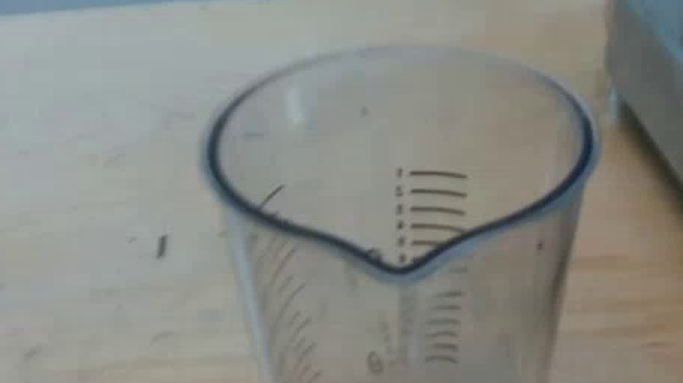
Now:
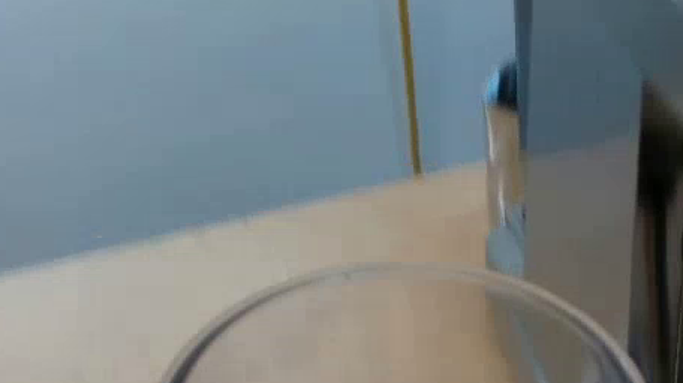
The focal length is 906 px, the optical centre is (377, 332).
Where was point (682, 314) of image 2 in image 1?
out of view
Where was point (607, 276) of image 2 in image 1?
out of view
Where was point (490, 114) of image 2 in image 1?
out of view
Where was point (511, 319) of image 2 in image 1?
moved
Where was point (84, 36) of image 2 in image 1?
out of view
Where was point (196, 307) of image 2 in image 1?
[177, 68]
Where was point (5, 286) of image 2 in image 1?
out of view
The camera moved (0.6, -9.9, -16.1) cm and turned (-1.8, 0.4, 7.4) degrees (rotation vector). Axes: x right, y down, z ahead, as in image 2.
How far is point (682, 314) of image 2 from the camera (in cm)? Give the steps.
Match in image 1: out of view, so can't triangulate
Estimated depth ≈ 30.3 cm
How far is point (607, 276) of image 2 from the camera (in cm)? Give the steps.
Match in image 1: out of view, so can't triangulate
Estimated depth ≈ 31.8 cm
